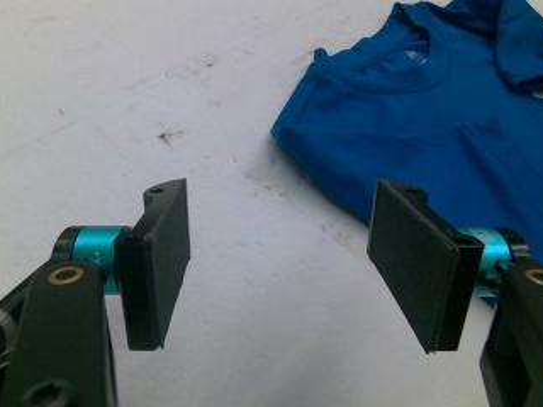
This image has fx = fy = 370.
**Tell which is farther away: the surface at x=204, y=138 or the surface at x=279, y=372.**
surface at x=204, y=138

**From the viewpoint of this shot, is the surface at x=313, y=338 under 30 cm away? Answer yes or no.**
yes

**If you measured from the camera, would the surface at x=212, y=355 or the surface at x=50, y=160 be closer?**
surface at x=212, y=355

